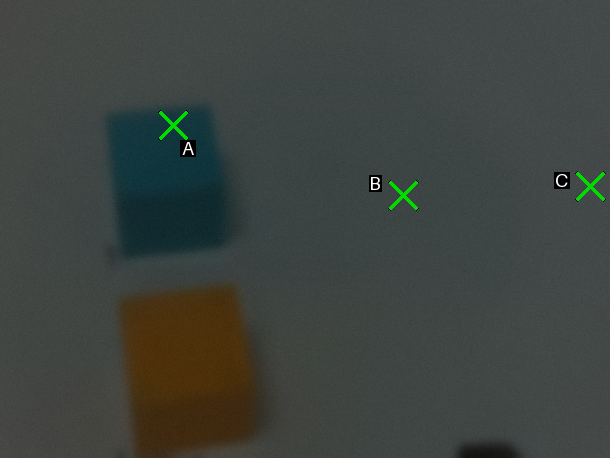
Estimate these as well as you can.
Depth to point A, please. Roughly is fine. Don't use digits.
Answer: Forty centimetres
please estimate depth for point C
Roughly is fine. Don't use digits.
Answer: Forty-five centimetres
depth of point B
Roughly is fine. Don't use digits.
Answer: Forty-four centimetres
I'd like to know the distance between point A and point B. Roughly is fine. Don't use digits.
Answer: Twelve centimetres
